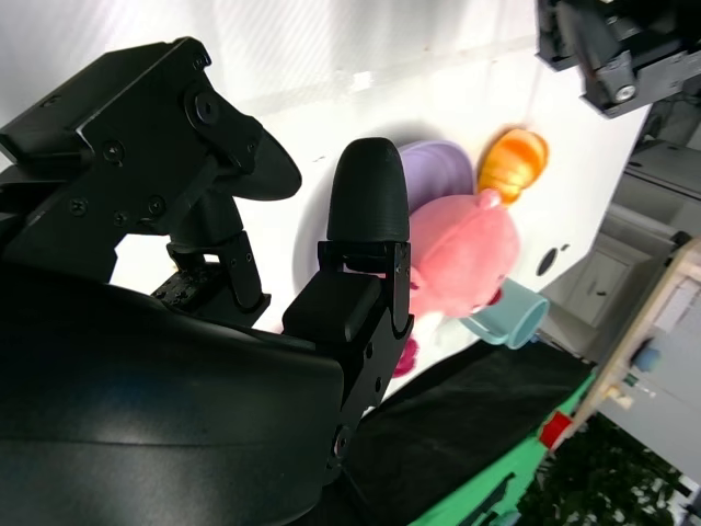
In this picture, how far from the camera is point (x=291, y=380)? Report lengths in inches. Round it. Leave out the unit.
3
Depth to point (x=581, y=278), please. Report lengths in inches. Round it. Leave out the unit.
84
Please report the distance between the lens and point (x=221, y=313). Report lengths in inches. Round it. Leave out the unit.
5
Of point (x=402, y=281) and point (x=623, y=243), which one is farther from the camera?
point (x=623, y=243)
